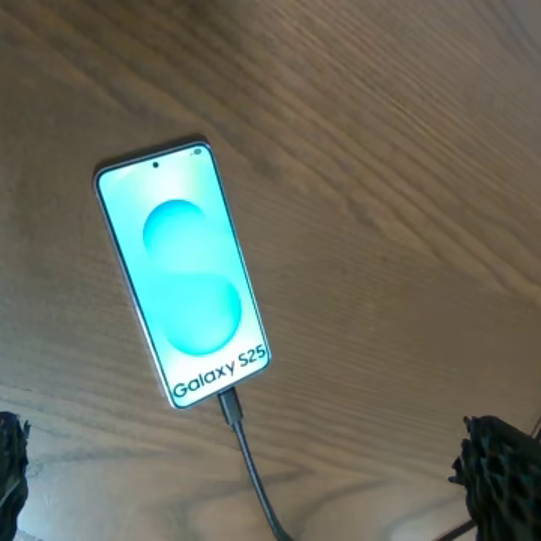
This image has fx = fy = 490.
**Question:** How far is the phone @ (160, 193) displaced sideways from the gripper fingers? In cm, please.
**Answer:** left 4.5

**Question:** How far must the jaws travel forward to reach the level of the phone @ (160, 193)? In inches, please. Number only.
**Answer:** 7.4

